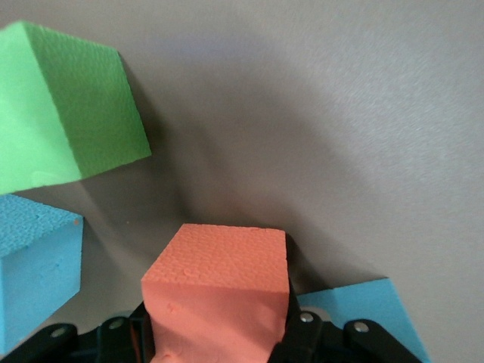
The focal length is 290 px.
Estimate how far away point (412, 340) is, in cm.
12.0
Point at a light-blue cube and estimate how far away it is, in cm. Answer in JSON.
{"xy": [41, 234], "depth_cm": 16.2}
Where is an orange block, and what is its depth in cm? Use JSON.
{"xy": [215, 287], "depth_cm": 10.9}
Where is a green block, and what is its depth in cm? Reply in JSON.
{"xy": [71, 126], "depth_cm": 11.6}
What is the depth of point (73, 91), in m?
0.121
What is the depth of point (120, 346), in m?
0.095
